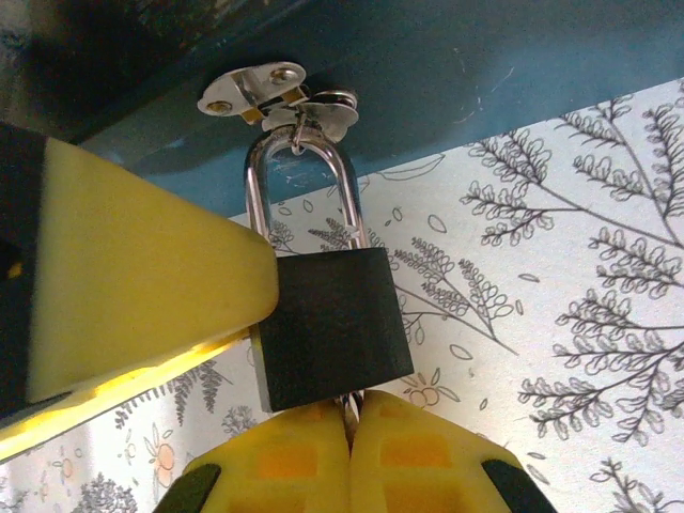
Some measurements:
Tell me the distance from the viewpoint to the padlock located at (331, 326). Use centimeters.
7.9 centimeters
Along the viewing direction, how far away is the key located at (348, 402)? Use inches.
3.3 inches
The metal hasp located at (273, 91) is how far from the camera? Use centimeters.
7.8 centimeters
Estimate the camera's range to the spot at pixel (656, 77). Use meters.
0.095 meters
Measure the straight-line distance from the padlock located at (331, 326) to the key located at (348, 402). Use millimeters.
17 millimeters
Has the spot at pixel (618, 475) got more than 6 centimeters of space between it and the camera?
Yep
